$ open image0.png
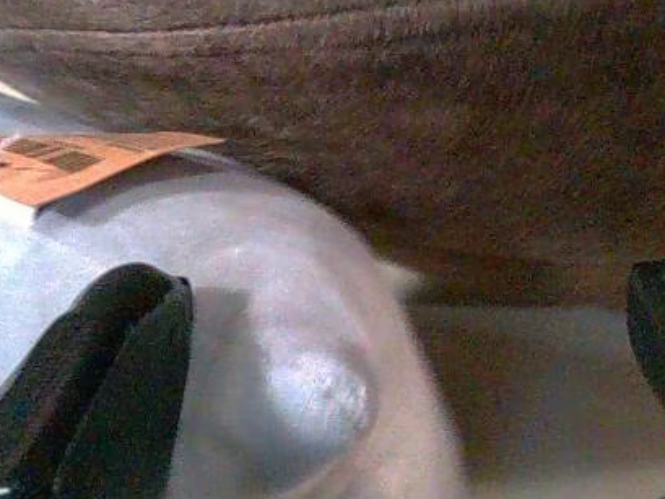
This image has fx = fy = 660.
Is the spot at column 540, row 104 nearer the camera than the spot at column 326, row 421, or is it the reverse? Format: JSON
{"answer": "spot at column 326, row 421"}

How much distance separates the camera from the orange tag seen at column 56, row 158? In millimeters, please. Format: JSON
{"answer_mm": 134}

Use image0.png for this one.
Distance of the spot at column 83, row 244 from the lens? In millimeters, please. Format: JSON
{"answer_mm": 118}

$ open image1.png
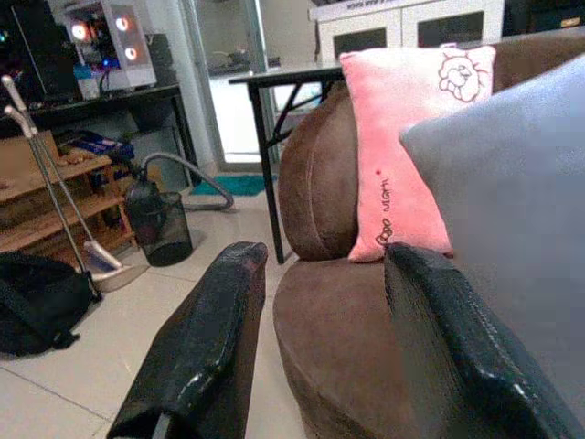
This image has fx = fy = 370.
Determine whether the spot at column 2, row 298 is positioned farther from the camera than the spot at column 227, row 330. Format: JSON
{"answer": true}

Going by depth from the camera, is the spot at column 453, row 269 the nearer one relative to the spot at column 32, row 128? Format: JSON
{"answer": true}

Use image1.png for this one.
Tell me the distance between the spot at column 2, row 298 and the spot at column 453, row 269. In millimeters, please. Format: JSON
{"answer_mm": 1329}

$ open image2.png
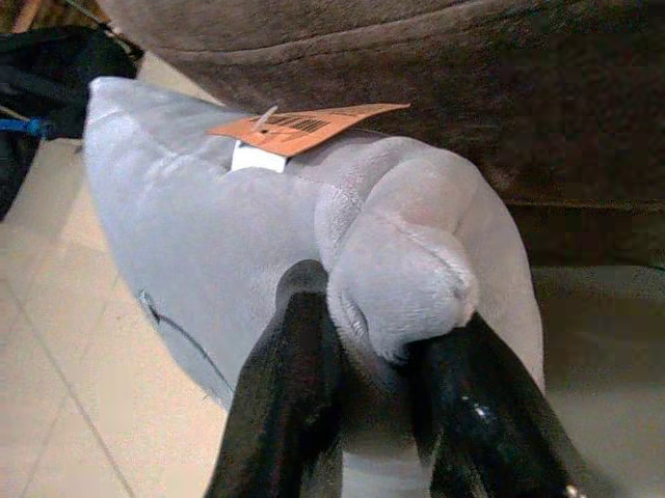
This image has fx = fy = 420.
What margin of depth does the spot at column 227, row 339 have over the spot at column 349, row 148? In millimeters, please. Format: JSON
{"answer_mm": 21}

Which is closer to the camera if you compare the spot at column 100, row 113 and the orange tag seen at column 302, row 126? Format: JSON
{"answer": "orange tag seen at column 302, row 126"}

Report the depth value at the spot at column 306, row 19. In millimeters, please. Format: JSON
{"answer_mm": 154}

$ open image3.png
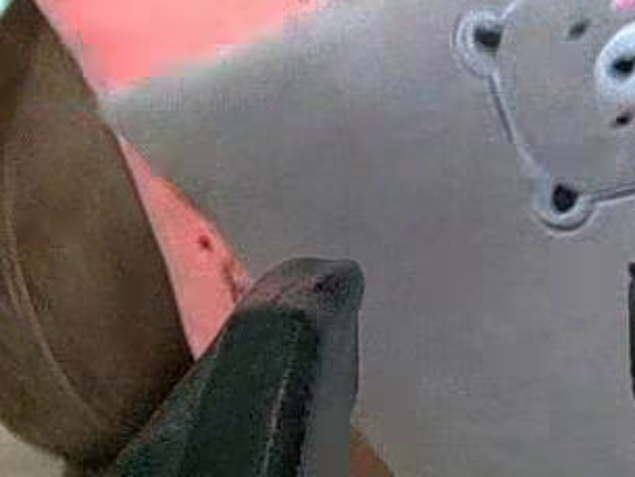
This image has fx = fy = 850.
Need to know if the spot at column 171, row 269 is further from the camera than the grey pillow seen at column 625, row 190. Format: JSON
{"answer": true}

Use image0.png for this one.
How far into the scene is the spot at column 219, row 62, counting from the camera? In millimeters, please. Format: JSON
{"answer_mm": 131}

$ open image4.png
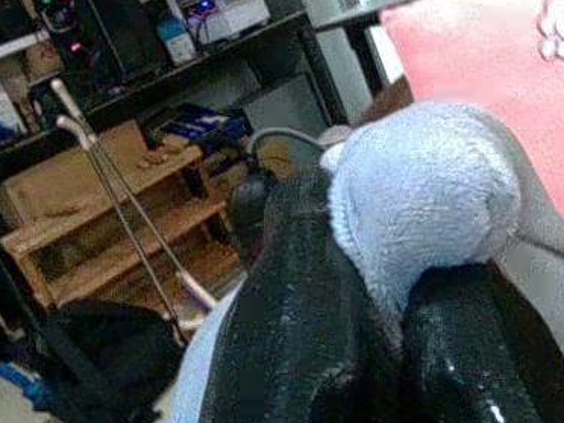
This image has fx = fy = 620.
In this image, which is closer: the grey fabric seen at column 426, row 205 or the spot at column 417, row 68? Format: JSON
{"answer": "grey fabric seen at column 426, row 205"}

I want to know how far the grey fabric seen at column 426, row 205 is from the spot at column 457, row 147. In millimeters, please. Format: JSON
{"answer_mm": 8}

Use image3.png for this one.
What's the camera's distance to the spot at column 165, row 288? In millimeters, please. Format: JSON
{"answer_mm": 632}

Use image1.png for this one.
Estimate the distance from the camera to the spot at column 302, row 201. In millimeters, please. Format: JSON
{"answer_mm": 713}

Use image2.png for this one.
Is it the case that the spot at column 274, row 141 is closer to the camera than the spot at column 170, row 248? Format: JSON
{"answer": true}

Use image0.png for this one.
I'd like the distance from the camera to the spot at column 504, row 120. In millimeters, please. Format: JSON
{"answer_mm": 127}

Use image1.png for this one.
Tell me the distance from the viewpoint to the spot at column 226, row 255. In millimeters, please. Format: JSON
{"answer_mm": 88}

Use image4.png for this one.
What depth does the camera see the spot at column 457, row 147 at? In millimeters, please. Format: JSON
{"answer_mm": 68}

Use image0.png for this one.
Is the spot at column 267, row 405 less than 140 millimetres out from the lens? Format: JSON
{"answer": true}

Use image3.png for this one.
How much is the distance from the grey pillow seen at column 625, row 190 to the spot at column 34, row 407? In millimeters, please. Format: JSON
{"answer_mm": 501}

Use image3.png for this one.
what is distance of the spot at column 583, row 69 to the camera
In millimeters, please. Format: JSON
{"answer_mm": 241}

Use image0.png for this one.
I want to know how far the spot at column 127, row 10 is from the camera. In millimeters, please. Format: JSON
{"answer_mm": 133}

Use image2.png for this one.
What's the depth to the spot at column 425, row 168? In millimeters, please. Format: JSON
{"answer_mm": 95}

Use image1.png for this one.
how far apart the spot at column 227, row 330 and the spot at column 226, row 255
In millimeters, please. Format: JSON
{"answer_mm": 28}

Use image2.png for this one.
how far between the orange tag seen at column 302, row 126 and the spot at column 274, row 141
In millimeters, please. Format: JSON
{"answer_mm": 12}

